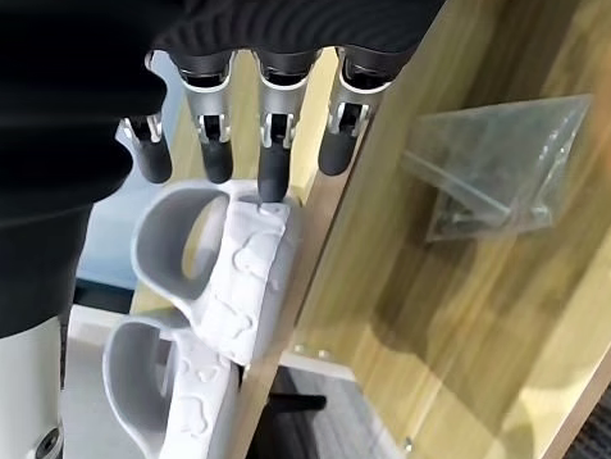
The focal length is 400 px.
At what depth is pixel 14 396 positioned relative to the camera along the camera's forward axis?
0.068 metres

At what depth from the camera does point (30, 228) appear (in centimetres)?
5.7

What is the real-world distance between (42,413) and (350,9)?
9.6cm

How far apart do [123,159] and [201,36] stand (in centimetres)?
2.6

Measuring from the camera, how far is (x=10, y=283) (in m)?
0.058

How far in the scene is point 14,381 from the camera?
0.067 meters

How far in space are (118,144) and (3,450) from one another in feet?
0.211

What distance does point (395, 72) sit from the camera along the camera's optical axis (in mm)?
111

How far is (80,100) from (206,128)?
0.325 ft

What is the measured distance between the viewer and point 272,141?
0.145 m

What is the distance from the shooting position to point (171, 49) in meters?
0.076

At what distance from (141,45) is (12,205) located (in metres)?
0.028

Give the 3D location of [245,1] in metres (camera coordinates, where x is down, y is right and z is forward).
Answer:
(-0.034, -0.009, 0.062)

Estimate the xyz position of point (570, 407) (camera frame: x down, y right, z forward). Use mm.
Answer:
(118, 173, 287)

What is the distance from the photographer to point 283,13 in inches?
2.63

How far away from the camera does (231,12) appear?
0.064m

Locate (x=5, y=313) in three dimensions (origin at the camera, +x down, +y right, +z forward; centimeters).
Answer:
(1.4, -4.9, 6.0)
